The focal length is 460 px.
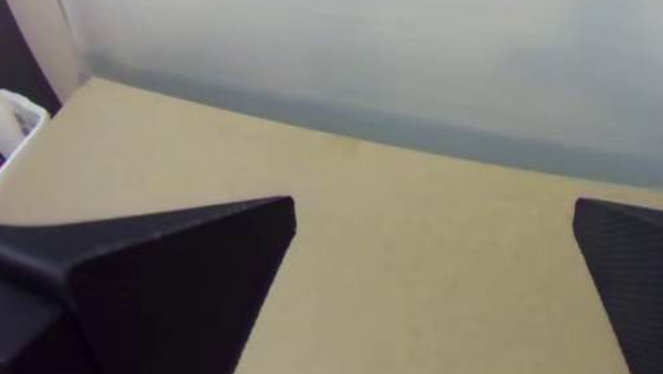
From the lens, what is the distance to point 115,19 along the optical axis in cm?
87.5

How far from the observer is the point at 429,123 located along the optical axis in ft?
2.09

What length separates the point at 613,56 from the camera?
41.7 centimetres

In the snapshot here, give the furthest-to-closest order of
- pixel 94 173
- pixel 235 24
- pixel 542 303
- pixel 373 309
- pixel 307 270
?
pixel 235 24 → pixel 94 173 → pixel 307 270 → pixel 373 309 → pixel 542 303

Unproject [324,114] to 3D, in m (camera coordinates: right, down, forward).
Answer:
(-0.012, -0.118, 0.738)

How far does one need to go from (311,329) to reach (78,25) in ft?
3.38

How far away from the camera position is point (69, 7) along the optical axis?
0.97m

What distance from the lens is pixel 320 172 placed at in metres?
0.52

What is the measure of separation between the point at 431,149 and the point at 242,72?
1.149ft

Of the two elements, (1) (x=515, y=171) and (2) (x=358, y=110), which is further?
(2) (x=358, y=110)

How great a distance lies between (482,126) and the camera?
591 mm

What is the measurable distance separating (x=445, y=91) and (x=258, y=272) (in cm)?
52.9

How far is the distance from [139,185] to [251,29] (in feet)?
0.97

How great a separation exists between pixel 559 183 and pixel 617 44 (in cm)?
17.0

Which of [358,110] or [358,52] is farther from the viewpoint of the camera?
[358,110]

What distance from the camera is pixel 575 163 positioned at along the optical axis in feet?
1.84

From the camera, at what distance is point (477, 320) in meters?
0.37

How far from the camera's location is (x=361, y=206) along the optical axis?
1.564 feet

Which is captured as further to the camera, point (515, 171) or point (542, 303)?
point (515, 171)

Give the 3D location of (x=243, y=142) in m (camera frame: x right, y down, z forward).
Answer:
(-0.115, -0.055, 0.583)

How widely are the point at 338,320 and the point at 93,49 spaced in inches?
40.05

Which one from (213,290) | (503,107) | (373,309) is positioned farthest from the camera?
(503,107)

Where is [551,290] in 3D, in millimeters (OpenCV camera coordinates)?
(187, 99, 363)
